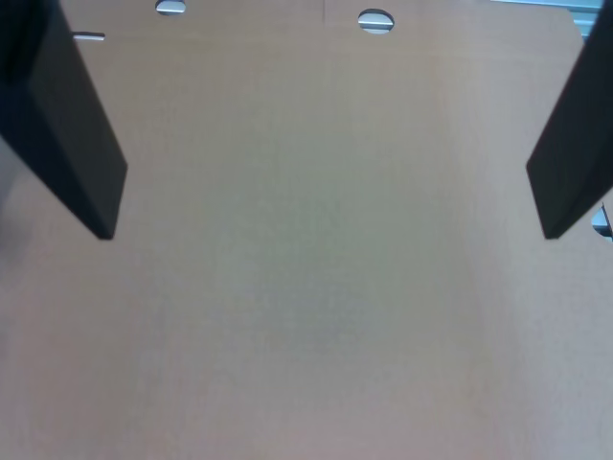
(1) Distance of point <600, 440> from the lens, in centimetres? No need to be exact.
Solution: Close to 33 centimetres.
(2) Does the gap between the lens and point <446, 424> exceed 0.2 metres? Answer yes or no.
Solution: yes
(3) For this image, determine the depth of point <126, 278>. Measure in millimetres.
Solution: Approximately 355 millimetres.
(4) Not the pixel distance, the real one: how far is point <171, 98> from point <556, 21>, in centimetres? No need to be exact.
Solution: Looks like 34 centimetres.
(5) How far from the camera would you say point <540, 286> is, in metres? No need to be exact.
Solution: I'd say 0.38 metres.
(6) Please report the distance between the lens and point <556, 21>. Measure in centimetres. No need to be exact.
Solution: It's roughly 53 centimetres from the lens.
